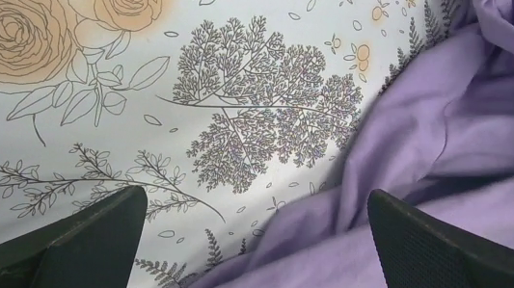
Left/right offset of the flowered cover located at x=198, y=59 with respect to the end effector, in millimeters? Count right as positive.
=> -25
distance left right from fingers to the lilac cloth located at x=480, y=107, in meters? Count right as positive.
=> 0.155
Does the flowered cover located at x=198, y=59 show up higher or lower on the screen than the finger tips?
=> higher
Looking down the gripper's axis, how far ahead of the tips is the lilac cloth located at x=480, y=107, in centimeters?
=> 10.8
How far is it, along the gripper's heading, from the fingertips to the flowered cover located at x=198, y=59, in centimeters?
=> 5.5
